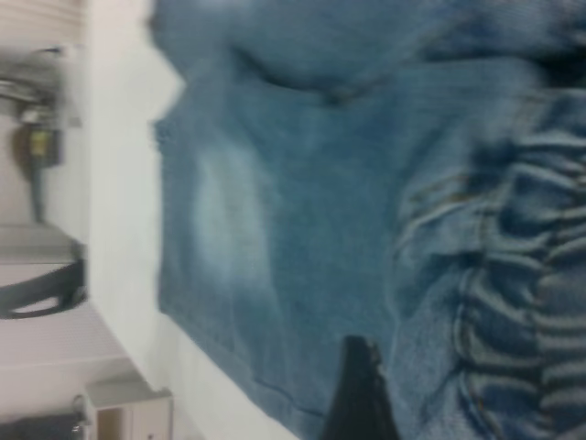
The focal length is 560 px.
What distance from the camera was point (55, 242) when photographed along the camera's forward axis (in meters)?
2.919

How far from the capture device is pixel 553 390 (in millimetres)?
157

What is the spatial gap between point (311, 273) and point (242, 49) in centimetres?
15.7

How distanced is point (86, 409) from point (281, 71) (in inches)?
126.38

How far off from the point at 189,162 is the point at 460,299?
1.034 ft

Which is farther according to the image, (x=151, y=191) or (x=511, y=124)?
(x=151, y=191)

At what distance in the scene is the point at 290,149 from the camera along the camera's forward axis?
0.293 meters

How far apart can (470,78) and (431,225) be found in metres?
0.049

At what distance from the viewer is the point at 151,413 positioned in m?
3.096

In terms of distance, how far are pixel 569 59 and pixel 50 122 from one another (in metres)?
2.249

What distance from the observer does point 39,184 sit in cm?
250.4

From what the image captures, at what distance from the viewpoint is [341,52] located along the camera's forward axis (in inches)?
9.82

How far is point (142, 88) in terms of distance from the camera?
57.9cm

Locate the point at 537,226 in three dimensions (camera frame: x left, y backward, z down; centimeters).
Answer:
(-7.0, -15.7, 0.1)

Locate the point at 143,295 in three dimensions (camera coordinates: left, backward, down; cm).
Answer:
(15.2, -58.9, 7.4)

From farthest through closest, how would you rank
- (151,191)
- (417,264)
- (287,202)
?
1. (151,191)
2. (287,202)
3. (417,264)

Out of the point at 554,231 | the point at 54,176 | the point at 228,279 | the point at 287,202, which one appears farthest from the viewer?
the point at 54,176

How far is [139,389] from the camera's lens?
10.339 feet

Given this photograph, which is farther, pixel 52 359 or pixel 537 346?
pixel 52 359

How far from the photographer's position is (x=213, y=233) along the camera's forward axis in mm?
411

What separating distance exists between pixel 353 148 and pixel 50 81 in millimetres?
2156

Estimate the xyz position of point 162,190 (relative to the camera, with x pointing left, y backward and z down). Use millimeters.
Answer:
(118, -526, -33)

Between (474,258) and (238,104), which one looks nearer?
(474,258)
